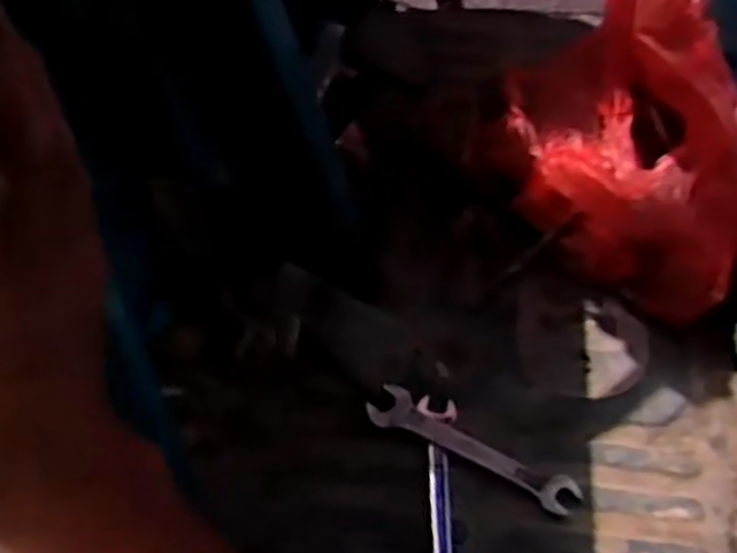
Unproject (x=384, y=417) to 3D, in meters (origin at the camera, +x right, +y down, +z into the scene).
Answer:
(0.011, 0.099, 0.631)

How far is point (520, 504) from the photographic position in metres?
0.62

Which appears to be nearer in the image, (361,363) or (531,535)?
(531,535)

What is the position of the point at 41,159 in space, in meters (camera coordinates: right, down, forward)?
(-0.100, -0.036, 0.270)

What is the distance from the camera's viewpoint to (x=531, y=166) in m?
0.75

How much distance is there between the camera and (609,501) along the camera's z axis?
0.61m

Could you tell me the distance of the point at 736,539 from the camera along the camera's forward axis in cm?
59.4

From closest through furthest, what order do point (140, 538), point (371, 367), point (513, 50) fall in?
point (140, 538) < point (371, 367) < point (513, 50)

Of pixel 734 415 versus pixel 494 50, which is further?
pixel 494 50

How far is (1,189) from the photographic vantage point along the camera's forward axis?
0.831 feet

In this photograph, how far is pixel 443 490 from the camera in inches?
24.04

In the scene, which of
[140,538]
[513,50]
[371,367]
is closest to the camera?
[140,538]

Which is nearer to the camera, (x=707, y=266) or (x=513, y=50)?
(x=707, y=266)

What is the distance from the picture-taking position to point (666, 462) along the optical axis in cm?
62.8

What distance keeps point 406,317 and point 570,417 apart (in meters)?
0.14

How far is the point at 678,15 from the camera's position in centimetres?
64.5

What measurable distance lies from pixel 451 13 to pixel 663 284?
410 millimetres

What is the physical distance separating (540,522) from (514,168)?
30.0 centimetres

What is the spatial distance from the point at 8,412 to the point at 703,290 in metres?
0.52

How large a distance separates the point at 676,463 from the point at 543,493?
0.324ft

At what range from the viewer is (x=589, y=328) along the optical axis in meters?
0.70

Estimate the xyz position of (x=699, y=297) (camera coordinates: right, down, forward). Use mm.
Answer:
(245, 15, 662)

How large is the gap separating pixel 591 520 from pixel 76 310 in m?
0.41
